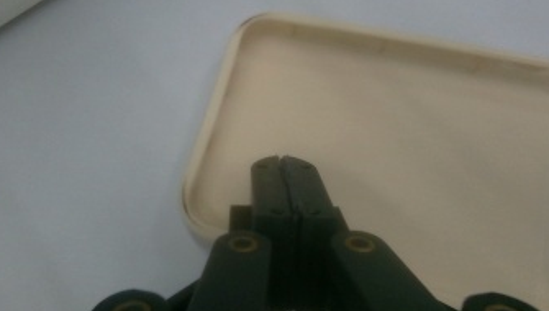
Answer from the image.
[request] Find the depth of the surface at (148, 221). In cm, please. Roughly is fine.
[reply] Approx. 12cm.
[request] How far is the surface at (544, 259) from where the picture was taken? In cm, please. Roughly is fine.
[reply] Approx. 11cm.
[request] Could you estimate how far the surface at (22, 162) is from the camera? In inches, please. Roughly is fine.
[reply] Approx. 5in.
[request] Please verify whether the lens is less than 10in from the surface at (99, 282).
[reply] Yep.
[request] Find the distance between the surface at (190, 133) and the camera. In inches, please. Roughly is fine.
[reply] Approx. 5in.
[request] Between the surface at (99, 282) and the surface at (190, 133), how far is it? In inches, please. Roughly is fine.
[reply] Approx. 2in.
